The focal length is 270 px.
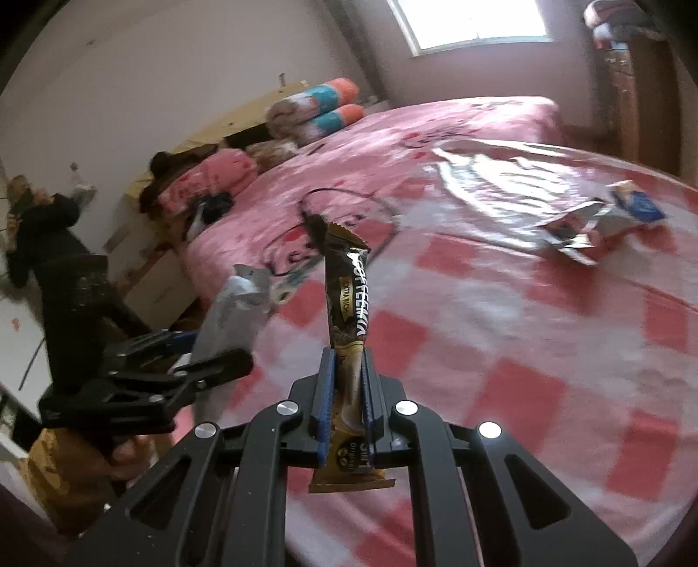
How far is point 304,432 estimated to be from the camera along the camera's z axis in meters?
0.073

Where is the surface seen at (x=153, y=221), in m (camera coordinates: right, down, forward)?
(-1.365, -0.462, 1.443)

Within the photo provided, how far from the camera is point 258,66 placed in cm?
171.8

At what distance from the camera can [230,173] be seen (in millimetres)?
1420

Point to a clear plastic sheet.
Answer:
(501, 174)

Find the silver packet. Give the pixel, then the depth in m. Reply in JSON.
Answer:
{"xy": [240, 305], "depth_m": 0.154}

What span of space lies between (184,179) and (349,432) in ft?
5.529

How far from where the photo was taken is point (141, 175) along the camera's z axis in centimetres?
143.3

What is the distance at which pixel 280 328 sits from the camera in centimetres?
27.5

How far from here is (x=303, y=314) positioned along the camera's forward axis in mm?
275

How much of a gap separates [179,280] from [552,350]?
75.28 inches

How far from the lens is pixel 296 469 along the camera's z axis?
0.529ft

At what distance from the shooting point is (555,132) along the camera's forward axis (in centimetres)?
78.0

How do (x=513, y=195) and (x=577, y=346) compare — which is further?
(x=513, y=195)

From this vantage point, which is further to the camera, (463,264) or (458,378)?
(463,264)

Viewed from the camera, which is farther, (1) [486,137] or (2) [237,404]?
(1) [486,137]

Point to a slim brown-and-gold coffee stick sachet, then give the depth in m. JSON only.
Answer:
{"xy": [346, 297], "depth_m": 0.125}

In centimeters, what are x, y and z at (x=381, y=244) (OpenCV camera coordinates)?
(3.3, -5.1, 30.1)

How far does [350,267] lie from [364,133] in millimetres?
1395

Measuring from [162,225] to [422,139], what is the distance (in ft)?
5.203
